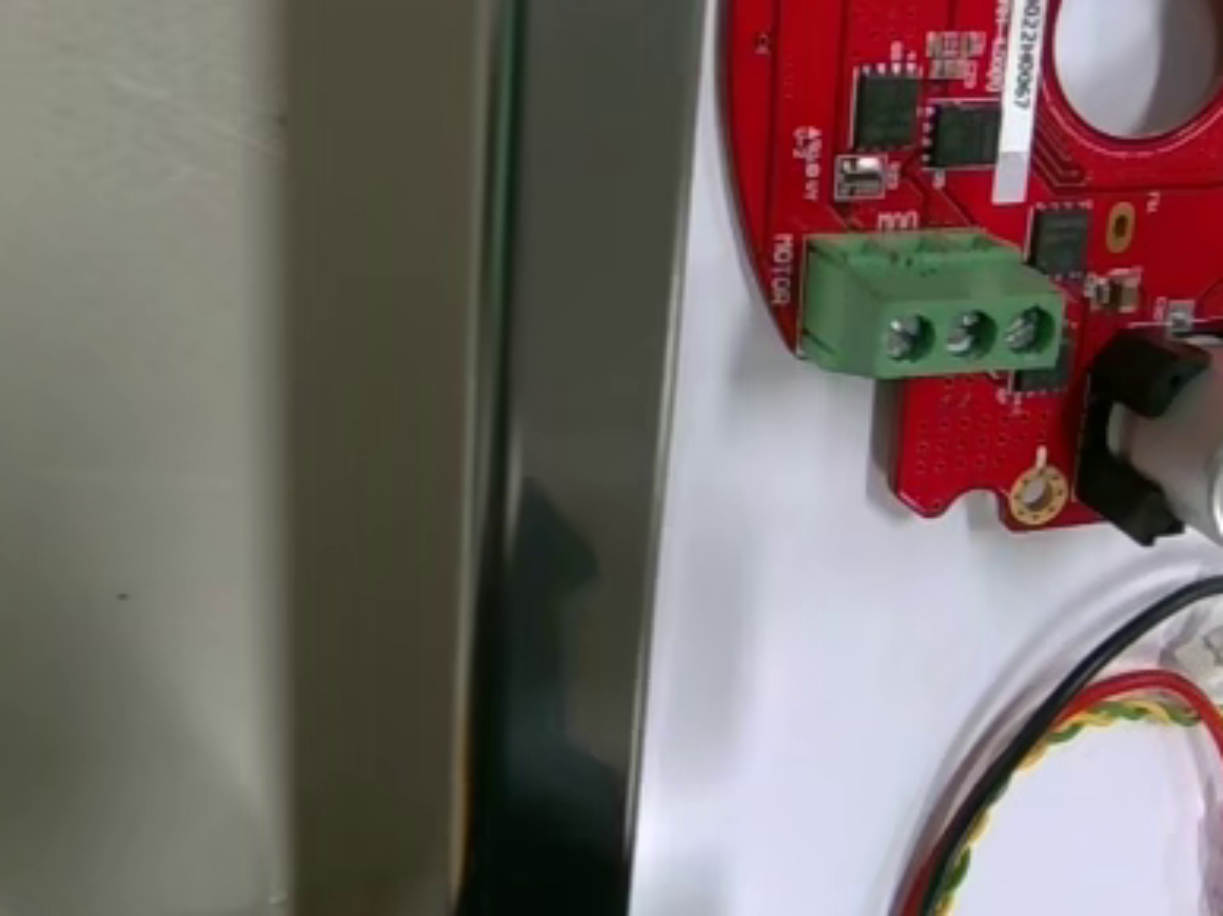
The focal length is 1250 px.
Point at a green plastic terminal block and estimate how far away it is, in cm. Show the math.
Location: (876, 304)
Edges: (804, 304), (1063, 304)
Size in pixels = 1063 - 804 = 259 px
True size ≈ 2.2 cm
Distance = focal length × true size / size in pixels = 1250 × 2.2 / 259 = 10.6 cm
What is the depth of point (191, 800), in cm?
10.0
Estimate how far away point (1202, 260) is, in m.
0.125
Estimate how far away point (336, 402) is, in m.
0.095
